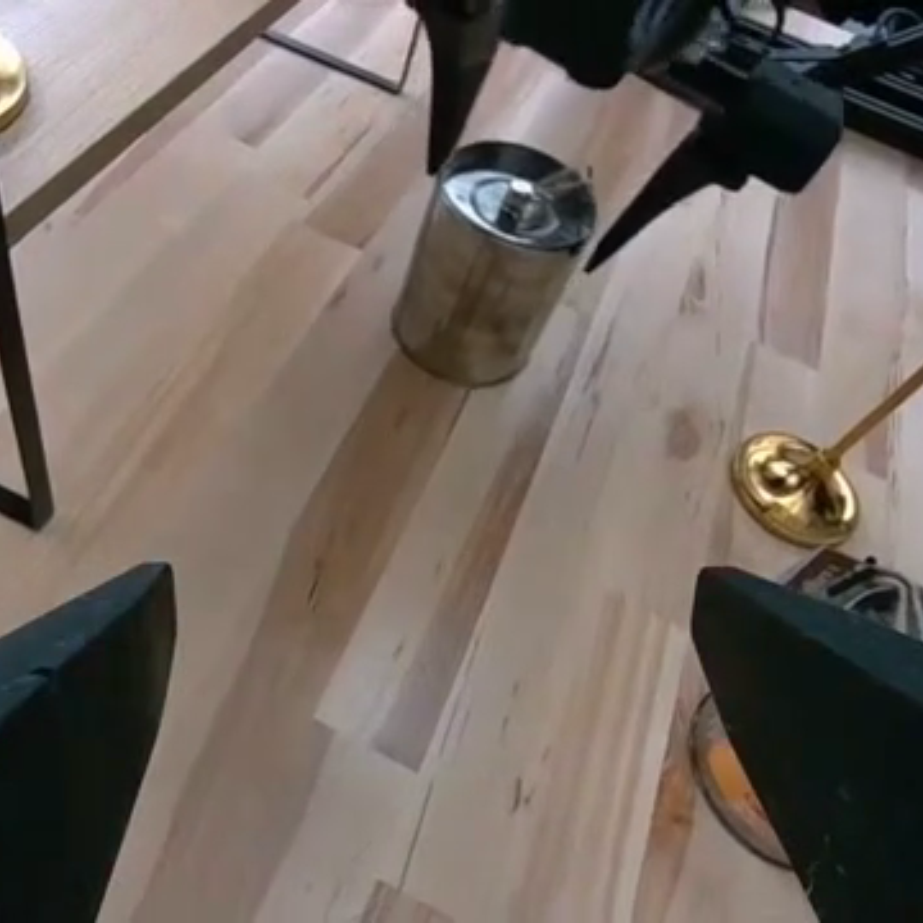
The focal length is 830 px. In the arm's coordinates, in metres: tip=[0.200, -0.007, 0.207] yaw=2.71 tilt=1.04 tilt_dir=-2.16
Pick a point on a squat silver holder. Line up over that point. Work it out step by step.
Squat silver holder: at (493, 270)
Where the gripper would land: (220, 918)
Error right in the image ≈ 0.084 m
Error up in the image ≈ 0.246 m
Image right, in the arm's axes = (cos(yaw), sin(yaw)) = (cos(2.71), sin(2.71)) = (-0.908, 0.418)
Image up, in the arm's axes = (-sin(yaw), cos(yaw)) = (-0.418, -0.908)
Move = error right × image right + error up × image up = 0.084 × (-0.908, 0.418) + 0.246 × (-0.418, -0.908) = (-0.179, -0.188) m
Target = tip + move = (0.200, -0.007) + (-0.179, -0.188) = (0.021, -0.195) m
Length of the move = √((-0.179)² + (-0.188)²) = 0.260 m
Already lined up (within 0.02 m)? 0.260 ≥ 0.02, so no
